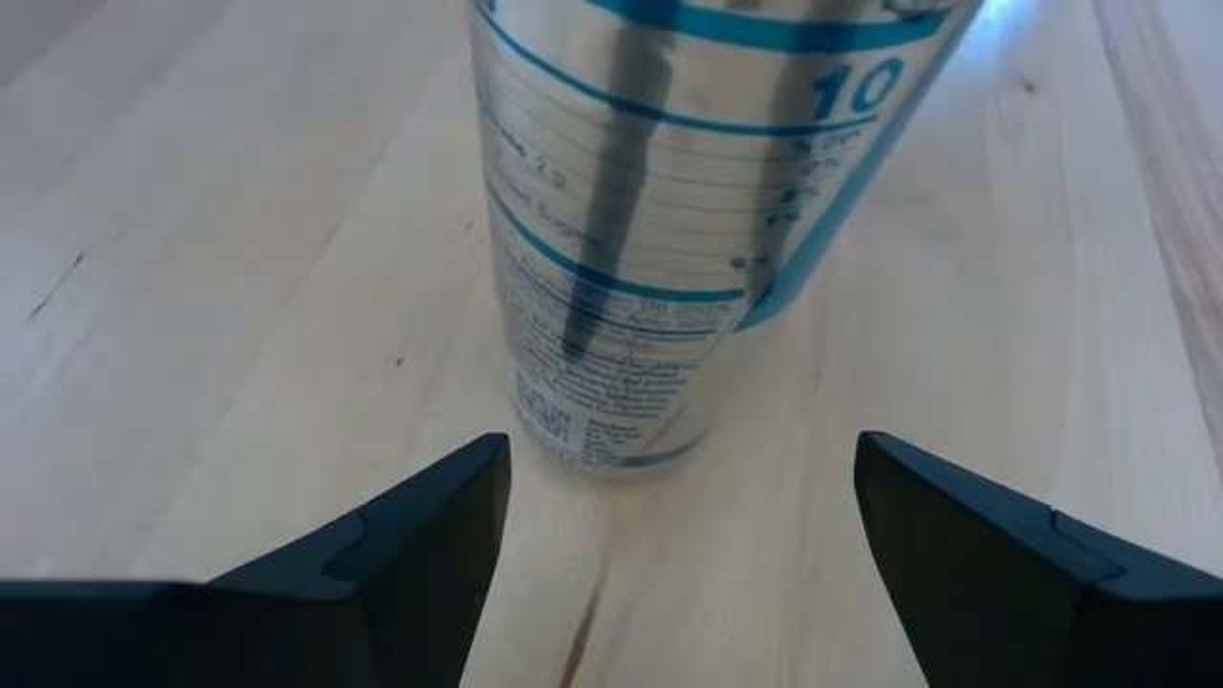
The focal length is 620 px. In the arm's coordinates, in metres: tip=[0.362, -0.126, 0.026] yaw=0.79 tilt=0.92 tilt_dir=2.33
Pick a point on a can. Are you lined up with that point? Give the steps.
Can: pixel (694, 121)
Going straight down, the gripper lands at: (655, 521)
Error right in the image: about -0.005 m (as if seen from straight overhead; perspective puts the point's pixel right of the landing spot)
Error up in the image: about 0.009 m
Image right, in the arm's axes = (cos(yaw), sin(yaw)) = (cos(0.79), sin(0.79)) = (0.704, 0.710)
Image up, in the arm's axes = (-sin(yaw), cos(yaw)) = (-0.710, 0.704)
Move = error right * image right + error up * image up = -0.005 * (0.704, 0.710) + 0.009 * (-0.710, 0.704) = (-0.010, 0.003) m
Target = tip + move = (0.362, -0.126) + (-0.010, 0.003) = (0.352, -0.123) m
Distance to move = sqrt((-0.010)^2 + 0.003^2) = 0.010 m
Lined up (within 0.02 m)? 0.010 < 0.02, so yes
